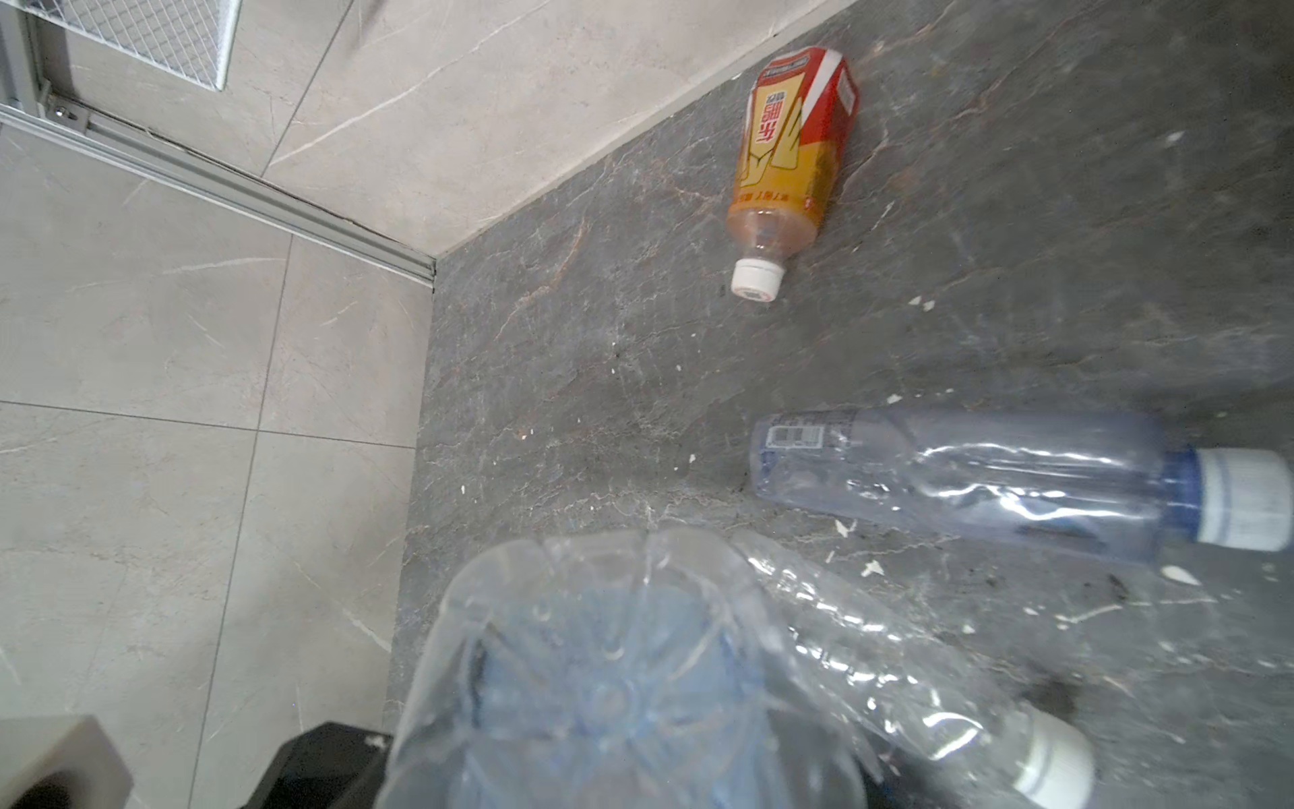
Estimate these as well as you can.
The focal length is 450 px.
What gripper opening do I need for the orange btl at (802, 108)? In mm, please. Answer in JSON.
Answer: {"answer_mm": 60}
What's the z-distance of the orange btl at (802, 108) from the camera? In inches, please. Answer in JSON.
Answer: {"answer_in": 10}
